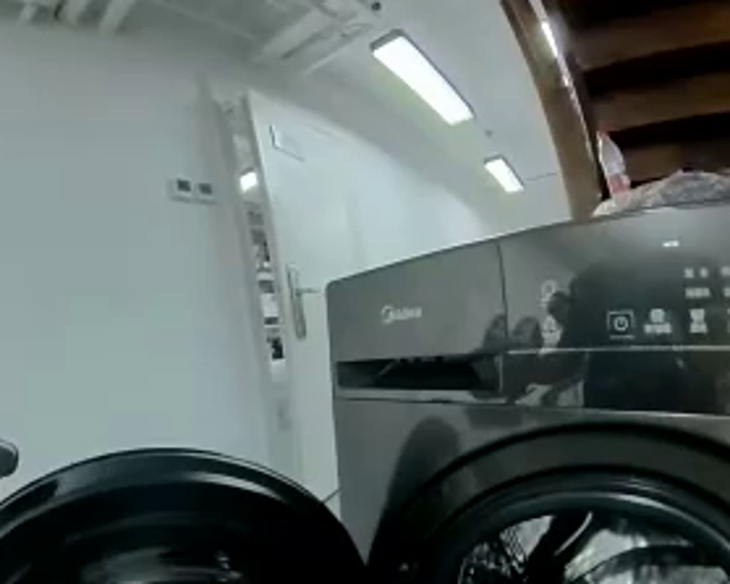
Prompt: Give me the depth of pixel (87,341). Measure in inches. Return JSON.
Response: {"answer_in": 41.4}

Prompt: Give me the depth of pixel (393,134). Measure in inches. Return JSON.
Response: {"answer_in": 135.0}

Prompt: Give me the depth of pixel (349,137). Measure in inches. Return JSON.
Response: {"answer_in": 109.4}

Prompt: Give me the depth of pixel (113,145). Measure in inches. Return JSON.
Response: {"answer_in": 51.2}

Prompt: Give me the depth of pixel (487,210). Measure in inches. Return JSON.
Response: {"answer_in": 212.7}

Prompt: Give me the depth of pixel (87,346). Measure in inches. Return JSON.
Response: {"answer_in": 41.2}

